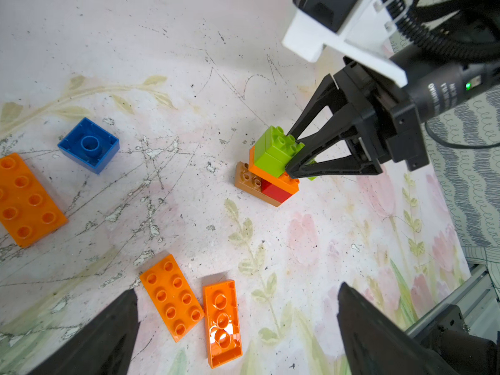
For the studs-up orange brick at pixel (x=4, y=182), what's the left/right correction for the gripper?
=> left by 175 mm
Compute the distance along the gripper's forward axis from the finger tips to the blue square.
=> 116 mm
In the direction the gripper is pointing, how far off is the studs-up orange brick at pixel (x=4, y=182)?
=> 77 mm
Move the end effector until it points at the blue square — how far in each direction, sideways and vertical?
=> left by 130 mm; up by 32 mm
